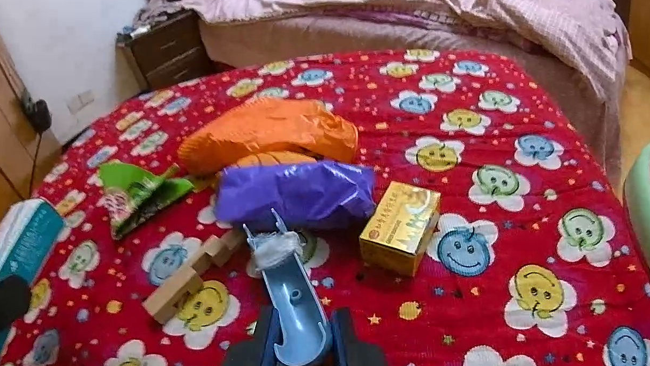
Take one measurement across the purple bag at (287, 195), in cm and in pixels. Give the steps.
Physical span: about 7.7 cm
Edges: (215, 198), (373, 193)
Apparent span = sqrt((373 - 215)^2 + (198 - 193)^2) = 158 px
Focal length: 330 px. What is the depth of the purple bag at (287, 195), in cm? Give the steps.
Distance from the camera = focal length * physical span / apparent span = 330 * 7.7 / 158 = 16.1 cm
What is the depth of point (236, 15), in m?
1.253
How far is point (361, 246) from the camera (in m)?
0.146
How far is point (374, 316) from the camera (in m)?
0.136
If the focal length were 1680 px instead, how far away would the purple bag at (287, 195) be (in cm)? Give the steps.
Distance from the camera = focal length * physical span / apparent span = 1680 * 7.7 / 158 = 81.9 cm
